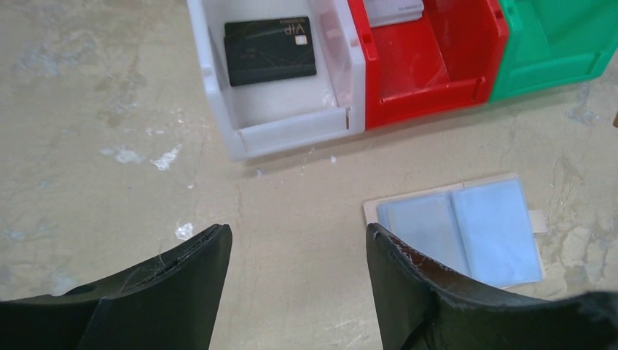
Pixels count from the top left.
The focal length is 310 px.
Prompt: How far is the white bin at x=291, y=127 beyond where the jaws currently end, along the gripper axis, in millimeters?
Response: Looks like 122 millimeters.

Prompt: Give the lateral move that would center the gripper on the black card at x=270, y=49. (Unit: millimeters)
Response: It's 35 millimeters to the left.

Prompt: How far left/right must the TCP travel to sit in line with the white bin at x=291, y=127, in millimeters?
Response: It comes to 10 millimeters to the left.

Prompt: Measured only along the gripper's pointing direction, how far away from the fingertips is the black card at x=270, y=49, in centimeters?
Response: 21.7 centimeters.

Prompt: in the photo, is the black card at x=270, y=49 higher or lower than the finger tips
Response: The black card at x=270, y=49 is higher in the photo.

